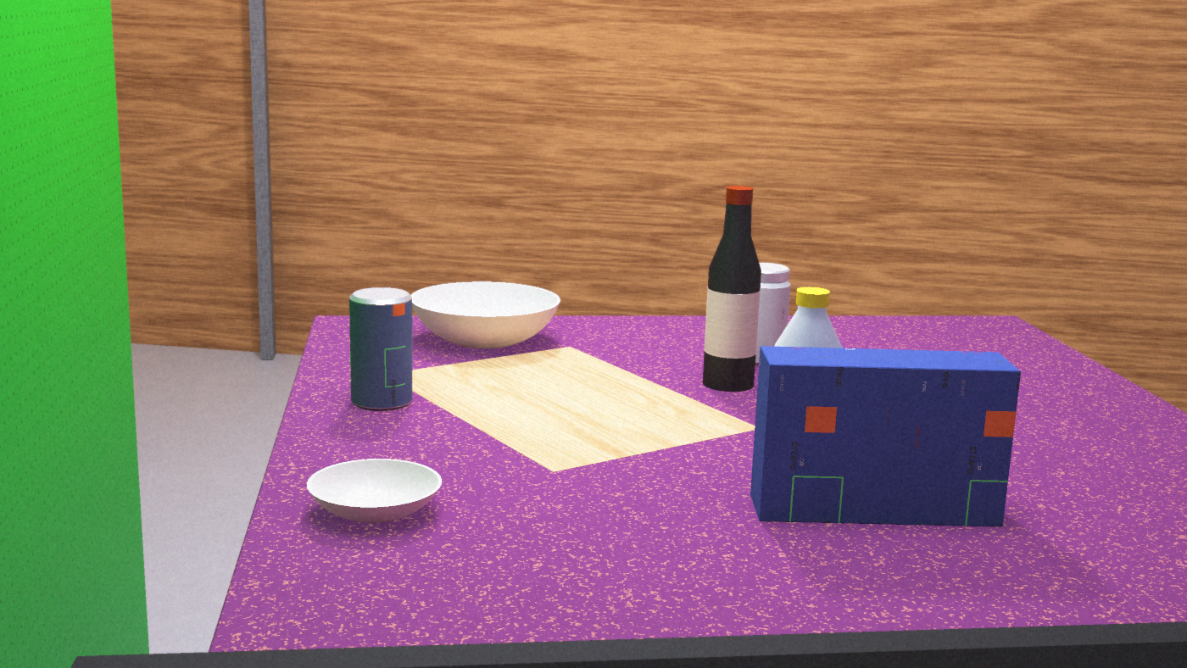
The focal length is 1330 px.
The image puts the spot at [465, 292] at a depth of 1.78 meters.
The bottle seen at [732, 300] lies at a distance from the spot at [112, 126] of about 0.82 meters.
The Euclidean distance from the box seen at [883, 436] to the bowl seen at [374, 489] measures 0.45 meters.
